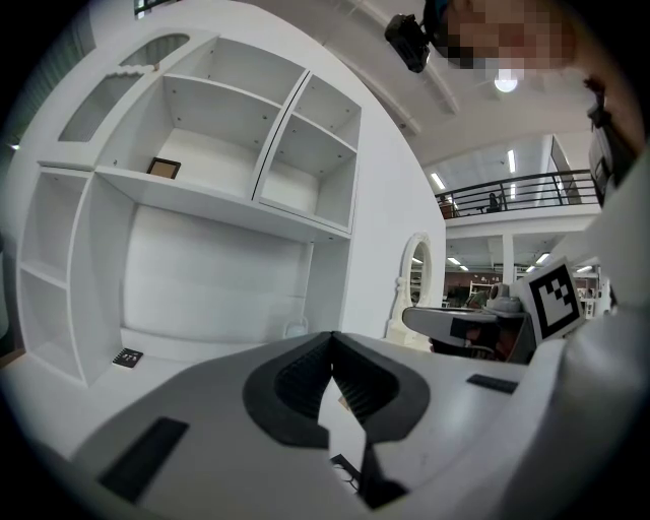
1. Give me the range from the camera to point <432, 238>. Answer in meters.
1.45
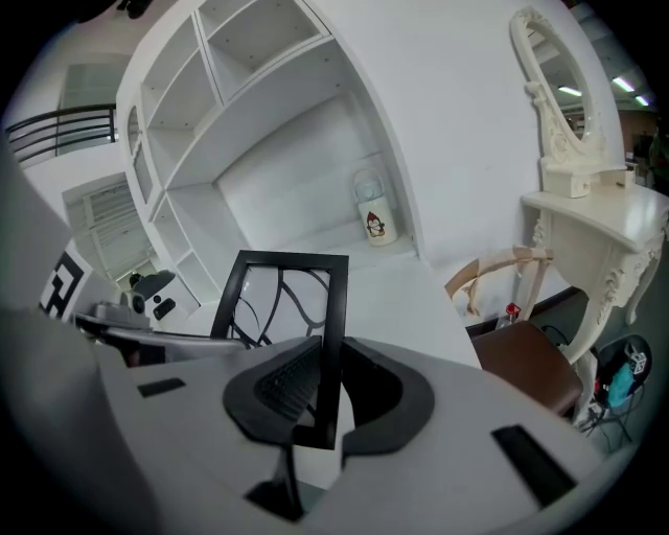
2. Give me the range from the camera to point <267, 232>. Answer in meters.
0.66
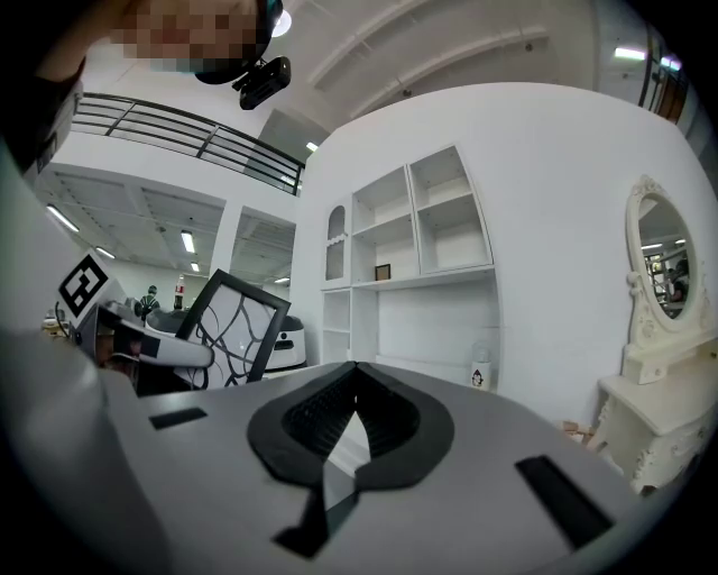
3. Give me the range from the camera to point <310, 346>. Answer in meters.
1.57
